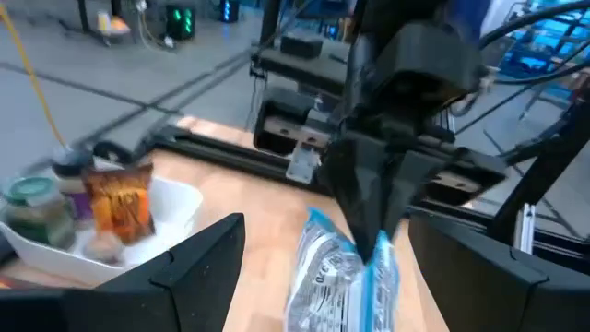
How far forward of the tool tip is the packet near 346,276, along the tool axis, in mm? Answer: 38
how much do we shift the wrist sideways to center the fingers on the packet near 346,276
Report lengths in mm. Count right as positive. Answer: 17
